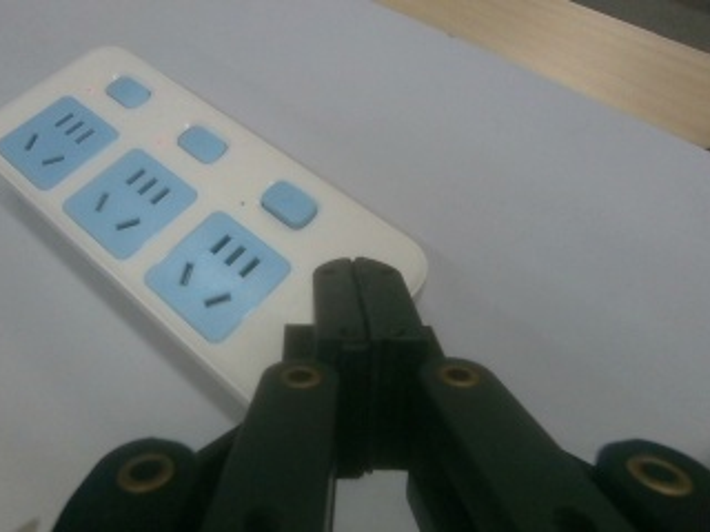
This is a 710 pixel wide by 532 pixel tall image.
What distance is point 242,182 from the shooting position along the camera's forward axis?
161 mm

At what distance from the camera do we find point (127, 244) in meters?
0.147

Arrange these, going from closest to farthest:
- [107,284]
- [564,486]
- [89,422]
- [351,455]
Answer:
[564,486] → [351,455] → [89,422] → [107,284]

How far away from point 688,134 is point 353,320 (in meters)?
0.243

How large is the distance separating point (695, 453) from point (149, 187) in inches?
7.73

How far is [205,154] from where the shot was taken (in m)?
0.166

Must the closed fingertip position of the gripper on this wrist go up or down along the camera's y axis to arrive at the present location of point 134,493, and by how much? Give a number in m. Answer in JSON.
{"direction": "down", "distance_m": 0.017}

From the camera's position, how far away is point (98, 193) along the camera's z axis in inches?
6.08

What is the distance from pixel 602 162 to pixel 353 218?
0.403ft

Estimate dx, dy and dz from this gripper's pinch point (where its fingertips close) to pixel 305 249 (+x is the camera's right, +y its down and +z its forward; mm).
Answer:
(-14, -14, 38)

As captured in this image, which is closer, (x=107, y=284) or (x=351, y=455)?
(x=351, y=455)

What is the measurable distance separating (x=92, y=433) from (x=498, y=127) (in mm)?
201

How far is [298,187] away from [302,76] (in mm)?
90

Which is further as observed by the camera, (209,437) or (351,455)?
(209,437)

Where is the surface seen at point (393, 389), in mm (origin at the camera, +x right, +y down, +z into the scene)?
(6, 21, 83)

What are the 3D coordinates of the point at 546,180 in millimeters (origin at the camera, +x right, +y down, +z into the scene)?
(79, -35, 208)

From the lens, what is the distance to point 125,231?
0.149 meters

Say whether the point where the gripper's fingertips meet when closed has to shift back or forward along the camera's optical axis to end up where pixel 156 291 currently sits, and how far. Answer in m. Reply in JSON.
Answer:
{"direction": "forward", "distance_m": 0.027}

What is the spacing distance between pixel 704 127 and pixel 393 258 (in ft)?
0.661

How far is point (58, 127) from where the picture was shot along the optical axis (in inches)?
6.56

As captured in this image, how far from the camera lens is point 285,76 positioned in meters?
0.225

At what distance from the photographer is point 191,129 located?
0.170m

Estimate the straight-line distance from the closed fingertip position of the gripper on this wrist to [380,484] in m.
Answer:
0.069

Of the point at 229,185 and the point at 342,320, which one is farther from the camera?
the point at 229,185

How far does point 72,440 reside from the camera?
0.477ft

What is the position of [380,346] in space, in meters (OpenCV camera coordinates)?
(0.004, 0.014, 0.082)

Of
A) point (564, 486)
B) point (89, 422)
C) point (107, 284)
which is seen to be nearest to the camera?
point (564, 486)
